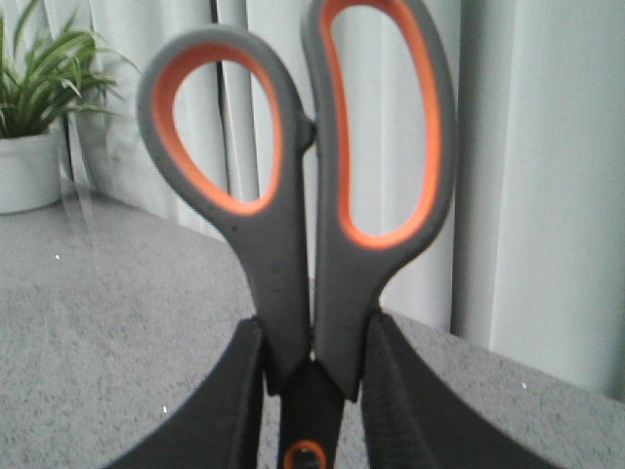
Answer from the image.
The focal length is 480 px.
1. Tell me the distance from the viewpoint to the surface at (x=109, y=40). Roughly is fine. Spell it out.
Seventy-six centimetres.
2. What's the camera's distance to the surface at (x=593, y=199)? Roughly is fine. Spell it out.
Thirty-four centimetres.
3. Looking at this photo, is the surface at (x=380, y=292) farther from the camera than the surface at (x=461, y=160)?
No.
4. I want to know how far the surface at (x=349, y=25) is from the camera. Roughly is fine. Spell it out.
Forty-five centimetres.
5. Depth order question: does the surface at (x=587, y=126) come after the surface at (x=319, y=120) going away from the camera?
Yes.
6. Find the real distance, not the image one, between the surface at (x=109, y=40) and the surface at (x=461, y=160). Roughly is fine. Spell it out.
Sixty-one centimetres.
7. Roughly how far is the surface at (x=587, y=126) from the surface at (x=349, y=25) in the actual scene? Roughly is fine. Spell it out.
Twenty-three centimetres.
